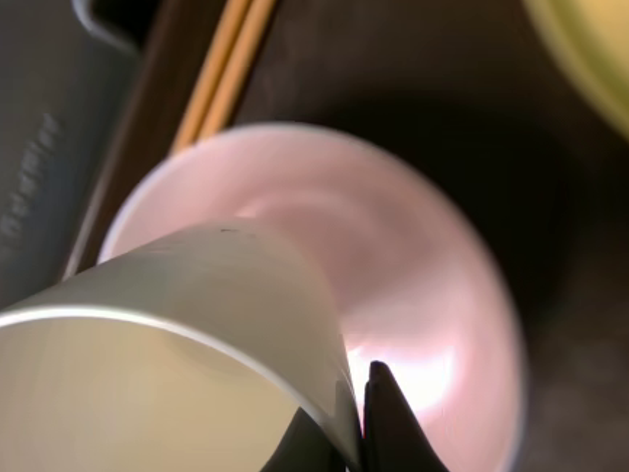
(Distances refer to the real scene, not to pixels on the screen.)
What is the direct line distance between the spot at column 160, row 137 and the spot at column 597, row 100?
14.3 cm
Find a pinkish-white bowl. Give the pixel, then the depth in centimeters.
column 421, row 265, 13.3 cm
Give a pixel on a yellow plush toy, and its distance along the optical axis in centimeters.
I can't answer that: there isn't a yellow plush toy in the photo.
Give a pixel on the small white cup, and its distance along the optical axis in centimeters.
column 132, row 381, 11.9 cm
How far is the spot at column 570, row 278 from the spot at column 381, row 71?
8.6 cm
